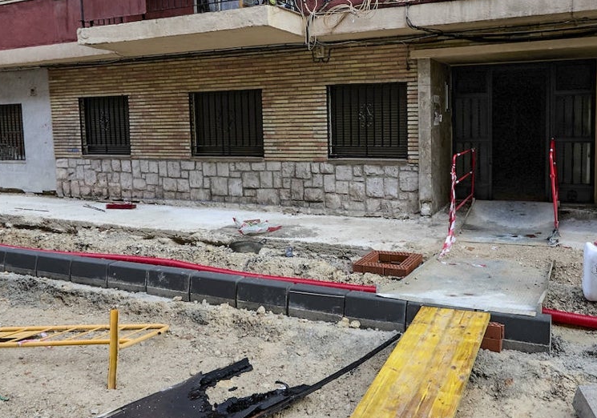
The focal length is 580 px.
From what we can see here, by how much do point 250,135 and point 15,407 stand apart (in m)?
8.05

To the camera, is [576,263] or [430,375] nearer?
[430,375]

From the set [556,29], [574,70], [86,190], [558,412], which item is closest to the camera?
[558,412]

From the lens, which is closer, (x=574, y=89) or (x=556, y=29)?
(x=556, y=29)

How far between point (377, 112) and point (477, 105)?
1962mm

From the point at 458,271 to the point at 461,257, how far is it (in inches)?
27.0

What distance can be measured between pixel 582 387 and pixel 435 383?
2.94 feet

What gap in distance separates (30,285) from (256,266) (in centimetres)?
252

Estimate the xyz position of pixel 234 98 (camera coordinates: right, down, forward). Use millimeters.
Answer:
(-1226, -2154, 11595)

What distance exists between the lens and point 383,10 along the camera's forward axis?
9062 mm

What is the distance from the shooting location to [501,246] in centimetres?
751

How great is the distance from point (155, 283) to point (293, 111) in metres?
5.13

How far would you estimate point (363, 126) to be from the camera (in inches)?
403

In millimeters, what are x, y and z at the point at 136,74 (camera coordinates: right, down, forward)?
(-3326, -2805, 12528)

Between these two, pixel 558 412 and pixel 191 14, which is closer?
pixel 558 412

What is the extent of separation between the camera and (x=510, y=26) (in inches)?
335

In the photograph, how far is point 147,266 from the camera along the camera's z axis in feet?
21.6

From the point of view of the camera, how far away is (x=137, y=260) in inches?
285

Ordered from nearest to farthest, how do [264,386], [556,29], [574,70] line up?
[264,386] → [556,29] → [574,70]

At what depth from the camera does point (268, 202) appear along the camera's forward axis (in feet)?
36.4

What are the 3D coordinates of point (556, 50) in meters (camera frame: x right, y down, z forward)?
(3.94, -2.42, 8.58)

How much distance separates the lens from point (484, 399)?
12.2ft

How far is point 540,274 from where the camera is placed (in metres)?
5.96
